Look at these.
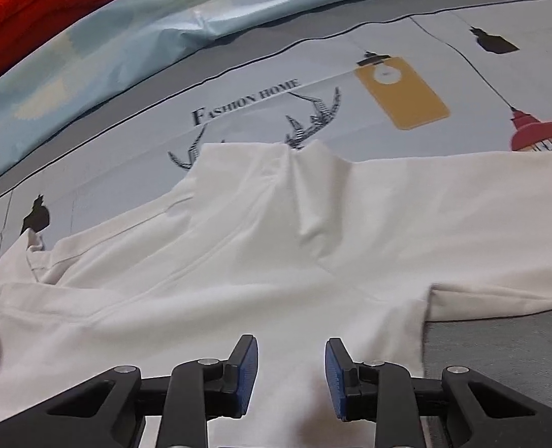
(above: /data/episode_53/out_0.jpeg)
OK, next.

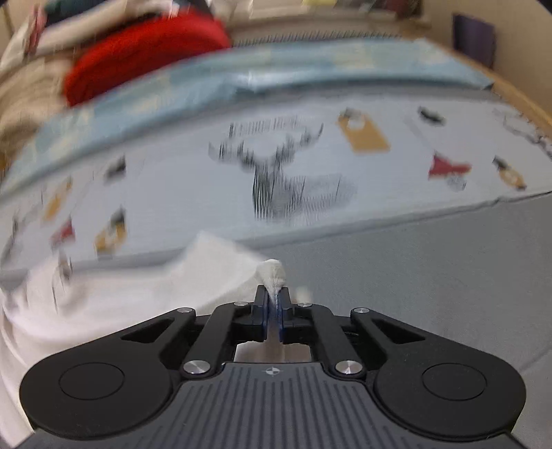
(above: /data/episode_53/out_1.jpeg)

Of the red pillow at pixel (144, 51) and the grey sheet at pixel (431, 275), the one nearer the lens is the grey sheet.
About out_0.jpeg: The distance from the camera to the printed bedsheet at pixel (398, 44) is 40.6 centimetres.
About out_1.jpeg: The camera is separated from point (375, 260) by 23.2 centimetres.
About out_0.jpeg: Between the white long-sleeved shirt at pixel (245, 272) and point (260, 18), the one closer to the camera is the white long-sleeved shirt at pixel (245, 272).
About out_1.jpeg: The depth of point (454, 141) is 33.5 centimetres.
